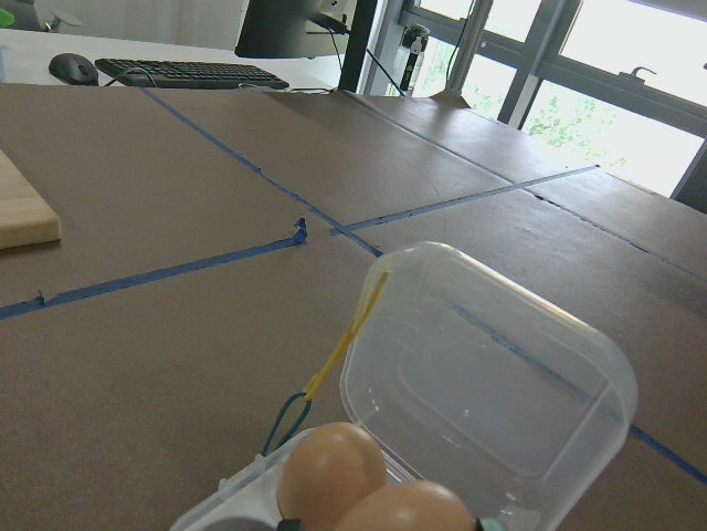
- Tell me how far into the scene pixel (527, 389) sits, measured from the camera.
- 20.2 centimetres
- Distance of pixel (492, 367) relative to pixel (99, 227)?
- 32.2 centimetres
- Which of pixel (492, 367) and pixel (99, 227) is at the greater distance from the camera?
- pixel (99, 227)
- Measure how far pixel (527, 389) and pixel (422, 40) are from each other.
- 121.2 centimetres
- What depth does the camera see pixel (422, 40) at?
- 124.9 centimetres
- Figure out whether pixel (94, 246) or pixel (441, 269) is nearer the camera.
- pixel (441, 269)
